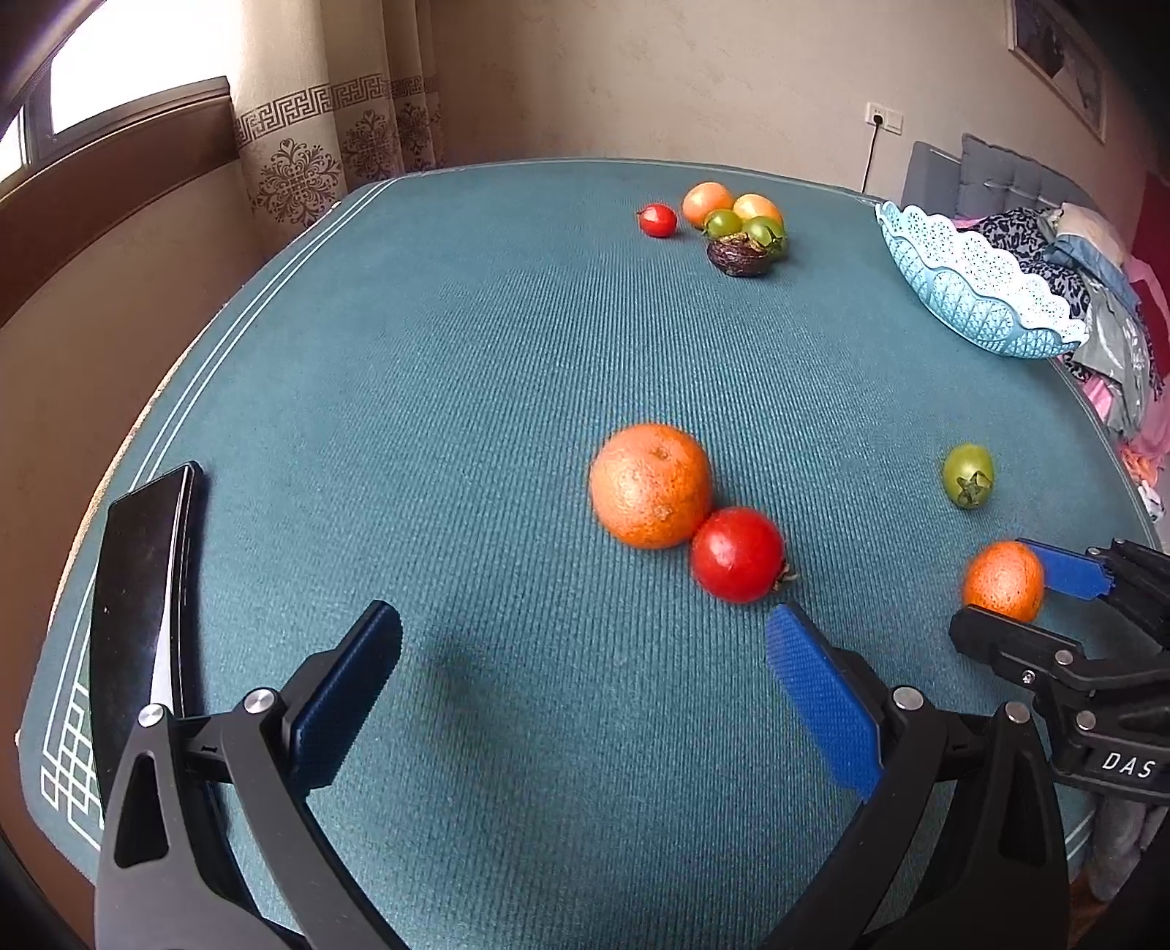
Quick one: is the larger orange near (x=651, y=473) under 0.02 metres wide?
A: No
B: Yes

A

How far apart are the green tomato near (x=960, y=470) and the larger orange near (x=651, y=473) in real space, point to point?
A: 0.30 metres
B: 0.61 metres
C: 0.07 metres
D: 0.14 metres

D

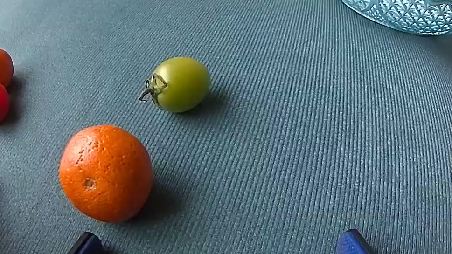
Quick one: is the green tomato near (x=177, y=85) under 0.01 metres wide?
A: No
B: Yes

A

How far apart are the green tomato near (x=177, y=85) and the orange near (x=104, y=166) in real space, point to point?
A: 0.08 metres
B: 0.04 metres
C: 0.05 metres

C

